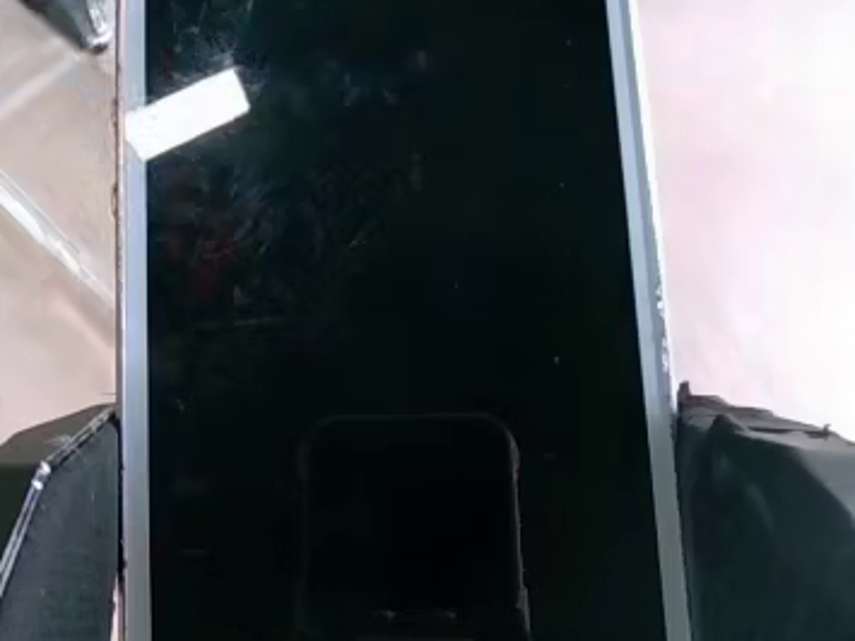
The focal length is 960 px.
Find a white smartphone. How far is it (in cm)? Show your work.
Pixel: (401, 406)
Edges: (122, 391), (669, 382)
Size in pixels = sqrt((669 - 122)^2 + (391 - 382)^2) = 547 px
Real size: about 5.4 cm
Distance from the camera = focal length * real size / size in pixels = 960 * 5.4 / 547 = 9.5 cm
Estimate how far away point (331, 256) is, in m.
0.10
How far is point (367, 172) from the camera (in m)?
0.10
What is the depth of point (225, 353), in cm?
9.6
